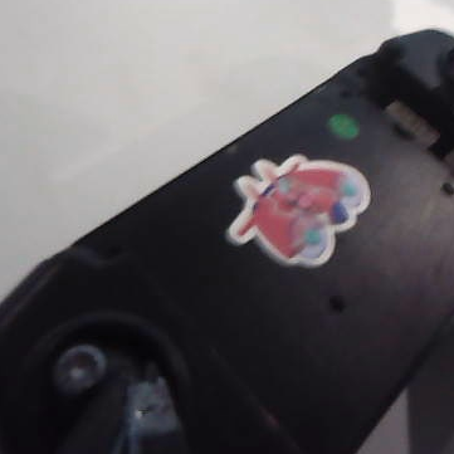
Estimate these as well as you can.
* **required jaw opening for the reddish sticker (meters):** 0.03
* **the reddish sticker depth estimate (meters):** 0.17
